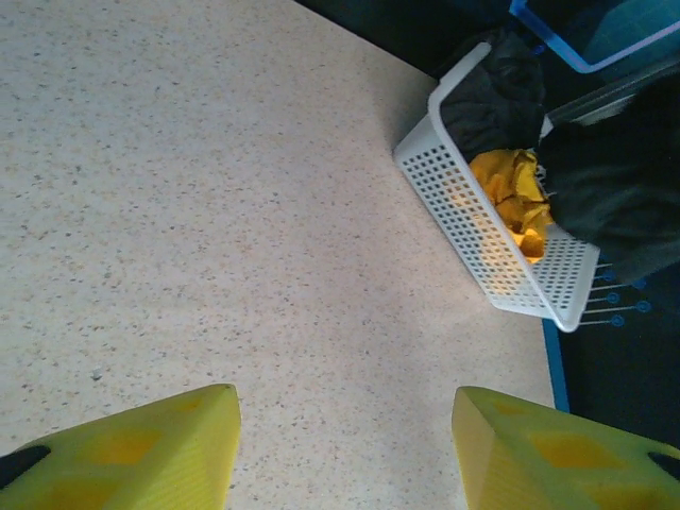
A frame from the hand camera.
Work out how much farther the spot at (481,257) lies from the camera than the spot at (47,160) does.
Roughly 9.2 inches.

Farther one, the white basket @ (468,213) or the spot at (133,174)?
The white basket @ (468,213).

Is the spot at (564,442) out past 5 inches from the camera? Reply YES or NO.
NO.

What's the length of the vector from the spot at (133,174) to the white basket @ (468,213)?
Roughly 14.0 inches.

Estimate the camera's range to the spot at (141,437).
Roughly 2.8 inches.

